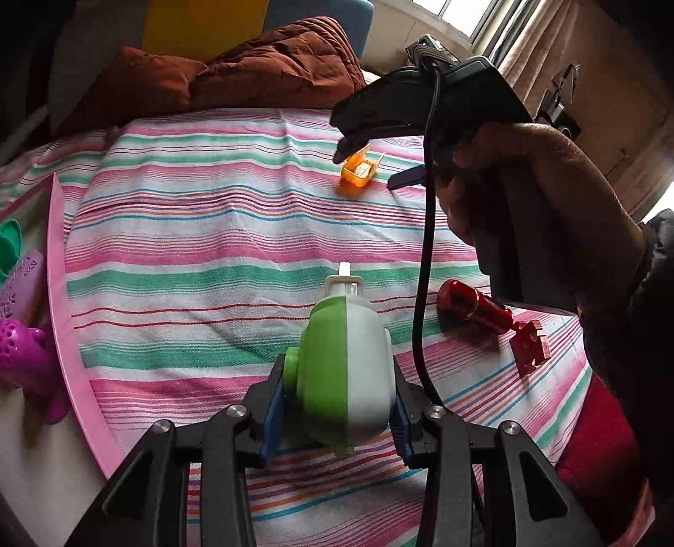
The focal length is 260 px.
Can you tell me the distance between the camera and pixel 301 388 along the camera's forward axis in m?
0.088

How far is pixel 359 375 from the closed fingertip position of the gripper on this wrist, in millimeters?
48

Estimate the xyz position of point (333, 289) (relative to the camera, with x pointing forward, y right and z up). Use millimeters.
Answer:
(124, -1, 2)

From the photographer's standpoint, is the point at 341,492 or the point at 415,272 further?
the point at 415,272

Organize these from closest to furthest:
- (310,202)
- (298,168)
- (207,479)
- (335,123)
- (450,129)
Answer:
(207,479)
(450,129)
(335,123)
(310,202)
(298,168)

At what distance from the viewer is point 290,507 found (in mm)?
86

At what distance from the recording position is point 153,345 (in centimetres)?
10.5

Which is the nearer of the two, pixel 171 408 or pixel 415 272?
pixel 171 408

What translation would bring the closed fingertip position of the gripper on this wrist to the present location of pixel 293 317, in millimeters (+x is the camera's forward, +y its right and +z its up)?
(11, -23, 22)

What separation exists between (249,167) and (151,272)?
12.9cm

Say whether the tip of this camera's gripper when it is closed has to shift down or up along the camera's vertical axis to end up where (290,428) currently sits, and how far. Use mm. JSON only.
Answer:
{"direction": "down", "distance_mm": 27}

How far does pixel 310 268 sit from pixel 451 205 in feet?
0.305

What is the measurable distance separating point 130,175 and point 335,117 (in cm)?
17.7

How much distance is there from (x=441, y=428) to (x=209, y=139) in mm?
293

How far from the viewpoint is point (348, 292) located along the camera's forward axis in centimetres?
12.3

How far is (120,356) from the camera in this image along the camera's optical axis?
94 mm

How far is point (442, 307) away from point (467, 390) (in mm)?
63

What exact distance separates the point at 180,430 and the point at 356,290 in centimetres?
9.9

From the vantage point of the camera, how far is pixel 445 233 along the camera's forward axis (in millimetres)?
243

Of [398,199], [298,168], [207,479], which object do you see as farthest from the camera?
[398,199]

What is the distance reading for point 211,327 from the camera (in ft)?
0.403

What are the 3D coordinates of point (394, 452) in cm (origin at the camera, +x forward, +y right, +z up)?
(11.1, 3.0, -8.0)

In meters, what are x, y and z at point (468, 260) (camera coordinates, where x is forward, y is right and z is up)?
(0.236, 0.135, 0.034)

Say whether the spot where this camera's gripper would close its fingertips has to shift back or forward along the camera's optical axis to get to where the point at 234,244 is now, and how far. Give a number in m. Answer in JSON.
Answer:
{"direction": "forward", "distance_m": 0.022}

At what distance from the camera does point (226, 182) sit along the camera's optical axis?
181 millimetres

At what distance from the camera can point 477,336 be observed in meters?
0.183
